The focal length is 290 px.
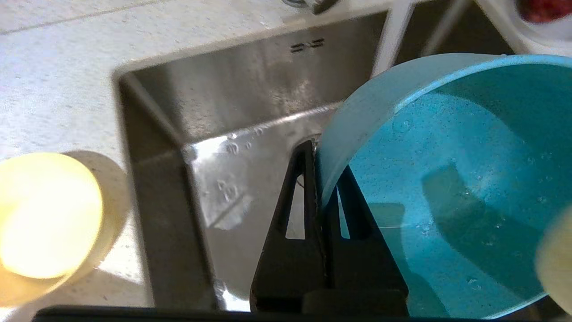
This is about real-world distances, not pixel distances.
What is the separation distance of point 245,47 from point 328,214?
13.35 inches

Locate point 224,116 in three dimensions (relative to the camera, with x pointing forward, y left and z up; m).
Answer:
(0.486, 0.104, 0.081)

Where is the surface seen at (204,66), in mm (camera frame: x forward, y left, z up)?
(384, 108, 130)

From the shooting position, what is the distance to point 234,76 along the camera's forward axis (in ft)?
1.36

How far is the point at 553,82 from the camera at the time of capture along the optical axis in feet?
0.34

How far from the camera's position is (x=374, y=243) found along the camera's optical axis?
0.269ft

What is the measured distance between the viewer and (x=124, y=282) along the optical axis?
0.25 m

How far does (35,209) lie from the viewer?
10.68 inches

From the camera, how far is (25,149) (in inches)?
11.74

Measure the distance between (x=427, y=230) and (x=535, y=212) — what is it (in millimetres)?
50

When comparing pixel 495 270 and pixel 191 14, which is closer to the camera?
pixel 495 270

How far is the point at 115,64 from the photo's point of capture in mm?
347

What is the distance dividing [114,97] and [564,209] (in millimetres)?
392

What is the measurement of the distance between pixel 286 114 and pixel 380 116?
46.4 cm

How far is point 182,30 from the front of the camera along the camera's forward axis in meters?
0.37

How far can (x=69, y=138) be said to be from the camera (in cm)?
30.6

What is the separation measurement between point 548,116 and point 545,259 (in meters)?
0.06

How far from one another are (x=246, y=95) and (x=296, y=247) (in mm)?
402

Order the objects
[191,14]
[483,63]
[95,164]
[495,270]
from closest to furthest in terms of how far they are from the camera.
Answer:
[483,63] → [495,270] → [95,164] → [191,14]

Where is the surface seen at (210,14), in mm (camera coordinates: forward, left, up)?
(390, 103, 203)

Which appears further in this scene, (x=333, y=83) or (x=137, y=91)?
(x=333, y=83)

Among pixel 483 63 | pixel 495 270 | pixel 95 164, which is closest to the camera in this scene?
pixel 483 63

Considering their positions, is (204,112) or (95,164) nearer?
(95,164)
